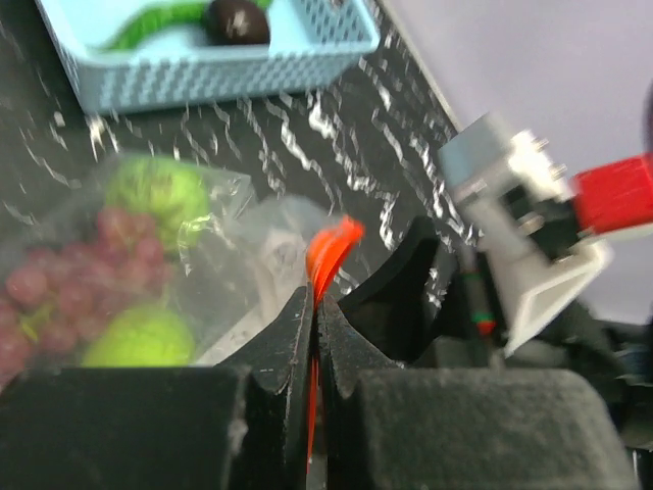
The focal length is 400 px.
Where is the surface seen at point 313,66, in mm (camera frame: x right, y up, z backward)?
(-5, 179, -394)

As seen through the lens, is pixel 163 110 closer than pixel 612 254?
Yes

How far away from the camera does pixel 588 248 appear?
12.9 cm

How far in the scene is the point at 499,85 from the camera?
0.586 metres

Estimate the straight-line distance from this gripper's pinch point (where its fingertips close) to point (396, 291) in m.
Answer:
0.073

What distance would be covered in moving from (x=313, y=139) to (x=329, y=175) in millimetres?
43

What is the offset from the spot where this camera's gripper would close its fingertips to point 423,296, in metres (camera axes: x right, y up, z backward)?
(0.059, -0.008, -0.070)

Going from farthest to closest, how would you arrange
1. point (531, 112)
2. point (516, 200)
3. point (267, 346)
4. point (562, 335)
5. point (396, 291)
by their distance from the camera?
point (531, 112)
point (396, 291)
point (562, 335)
point (516, 200)
point (267, 346)

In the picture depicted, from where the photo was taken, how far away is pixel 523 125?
588mm

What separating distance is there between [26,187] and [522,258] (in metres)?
0.323

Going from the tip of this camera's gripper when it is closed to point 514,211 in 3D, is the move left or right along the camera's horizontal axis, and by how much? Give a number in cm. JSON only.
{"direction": "right", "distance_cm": 6.4}

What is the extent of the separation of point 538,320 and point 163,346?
217 millimetres

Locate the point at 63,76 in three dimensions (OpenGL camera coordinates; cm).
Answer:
(-20.7, 13.9, -31.9)

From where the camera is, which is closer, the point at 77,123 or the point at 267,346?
the point at 267,346

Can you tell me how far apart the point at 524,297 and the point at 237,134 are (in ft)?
1.057

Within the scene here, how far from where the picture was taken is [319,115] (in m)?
0.457

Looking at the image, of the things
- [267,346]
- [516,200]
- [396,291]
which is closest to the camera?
[267,346]

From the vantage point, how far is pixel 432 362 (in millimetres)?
145

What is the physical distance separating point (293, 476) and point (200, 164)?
0.332 meters

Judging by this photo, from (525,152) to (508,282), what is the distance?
4.9cm

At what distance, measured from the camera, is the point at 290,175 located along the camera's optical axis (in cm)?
41.4

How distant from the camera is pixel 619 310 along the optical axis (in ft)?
2.058

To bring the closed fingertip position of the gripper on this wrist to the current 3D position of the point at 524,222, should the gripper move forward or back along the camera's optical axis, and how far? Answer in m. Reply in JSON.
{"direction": "back", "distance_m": 0.022}

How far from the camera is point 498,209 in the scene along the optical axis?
12.9 cm

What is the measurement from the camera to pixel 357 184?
18.14 inches

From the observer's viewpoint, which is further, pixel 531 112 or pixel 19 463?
pixel 531 112

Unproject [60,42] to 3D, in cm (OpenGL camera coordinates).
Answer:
(-16.0, 12.7, -24.5)
